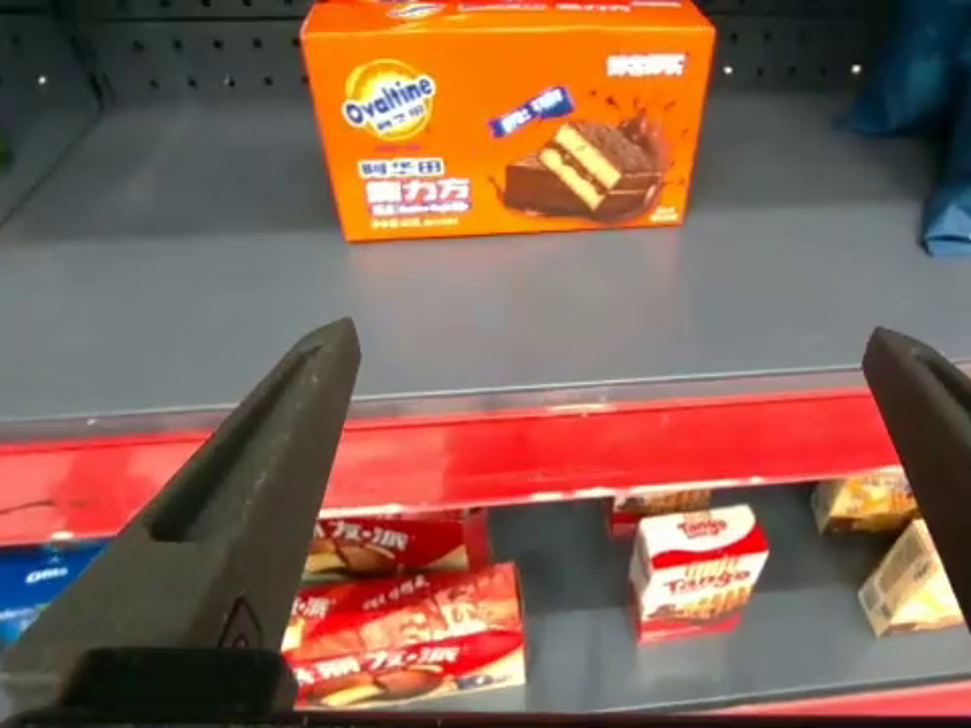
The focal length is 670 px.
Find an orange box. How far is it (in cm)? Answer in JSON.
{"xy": [512, 110], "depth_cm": 31.2}
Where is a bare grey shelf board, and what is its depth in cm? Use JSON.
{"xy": [170, 261], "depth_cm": 32.7}
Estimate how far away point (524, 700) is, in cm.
57.1
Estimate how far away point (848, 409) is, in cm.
28.8
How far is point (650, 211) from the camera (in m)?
0.36
